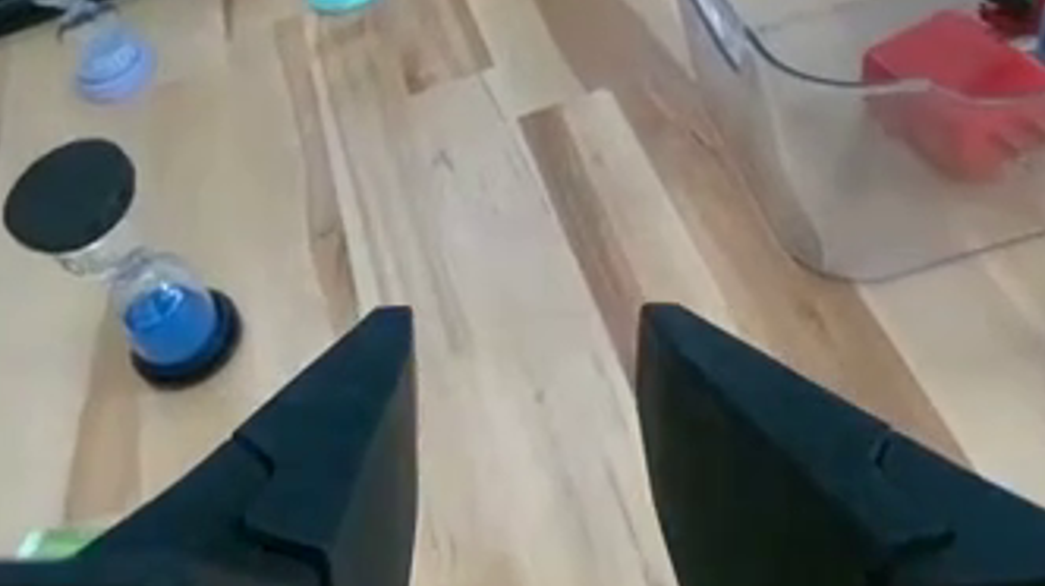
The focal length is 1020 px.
gripper opening for the red block at (964,140) = 2.6 in
depth of the red block at (964,140) = 14.8 in
